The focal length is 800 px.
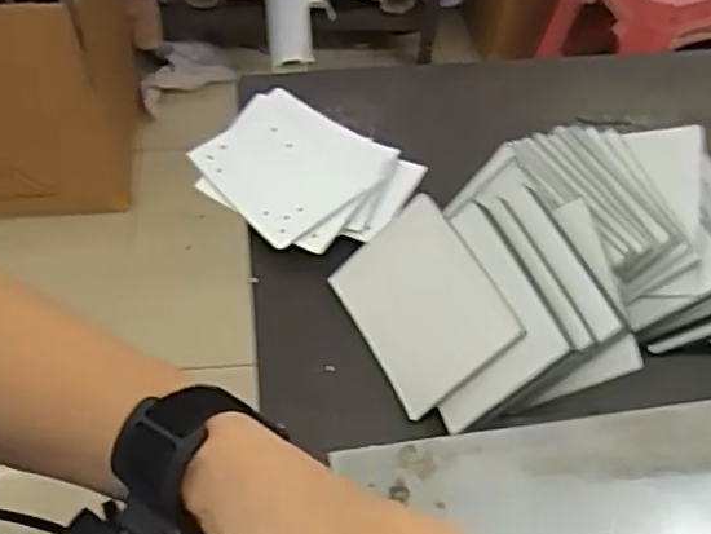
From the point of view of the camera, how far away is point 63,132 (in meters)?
1.530

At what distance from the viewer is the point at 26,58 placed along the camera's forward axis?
138.8 cm

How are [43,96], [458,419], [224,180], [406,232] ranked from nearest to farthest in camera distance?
[458,419] < [406,232] < [224,180] < [43,96]

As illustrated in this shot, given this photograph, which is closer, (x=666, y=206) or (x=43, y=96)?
(x=666, y=206)

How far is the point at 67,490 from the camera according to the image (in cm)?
62.6

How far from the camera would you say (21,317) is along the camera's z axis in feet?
1.071

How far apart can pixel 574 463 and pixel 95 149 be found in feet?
4.574

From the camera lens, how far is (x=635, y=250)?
0.462 metres

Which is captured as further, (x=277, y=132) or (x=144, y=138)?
(x=144, y=138)

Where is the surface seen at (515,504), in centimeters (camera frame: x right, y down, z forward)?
(8.1, 12.1, 40.7)

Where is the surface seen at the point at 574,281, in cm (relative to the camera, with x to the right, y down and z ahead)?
(12.2, 0.8, 44.6)

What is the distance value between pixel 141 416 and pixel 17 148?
4.645 feet

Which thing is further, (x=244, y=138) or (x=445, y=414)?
(x=244, y=138)

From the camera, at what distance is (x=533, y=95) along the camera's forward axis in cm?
62.4

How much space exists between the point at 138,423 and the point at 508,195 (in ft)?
0.896

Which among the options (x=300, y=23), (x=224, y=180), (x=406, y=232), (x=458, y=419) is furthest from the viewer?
(x=300, y=23)

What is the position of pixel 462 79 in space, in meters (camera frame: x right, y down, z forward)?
(0.083, -0.145, 0.622)

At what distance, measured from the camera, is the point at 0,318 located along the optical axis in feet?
1.076

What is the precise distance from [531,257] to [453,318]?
5.6cm

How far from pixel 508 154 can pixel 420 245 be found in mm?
88

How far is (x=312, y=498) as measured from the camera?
26.3 cm

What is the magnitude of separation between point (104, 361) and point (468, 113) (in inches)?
15.55

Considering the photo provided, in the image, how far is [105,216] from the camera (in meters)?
1.811
